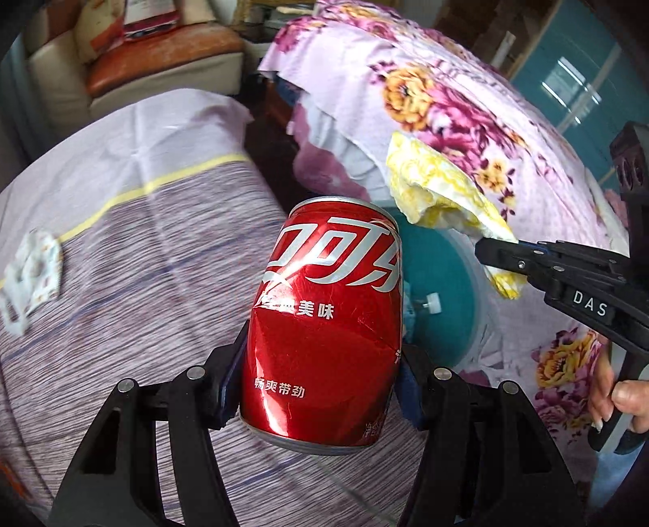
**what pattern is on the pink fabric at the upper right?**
Flowers in magenta and yellow-orange

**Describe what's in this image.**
A black gripper holds a red drink can over striped and floral fabrics, while another black gripper on the right, held by a hand, pinches a yellow and white cloth.

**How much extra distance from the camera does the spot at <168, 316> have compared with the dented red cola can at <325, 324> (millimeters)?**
Approximately 68 mm

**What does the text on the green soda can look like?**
The can is red, not green, and its text is white and silvery Chinese characters.

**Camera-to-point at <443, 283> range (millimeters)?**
Approximately 358 mm

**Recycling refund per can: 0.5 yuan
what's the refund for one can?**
0.5 yuan

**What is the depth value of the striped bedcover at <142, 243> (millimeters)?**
Approximately 163 mm

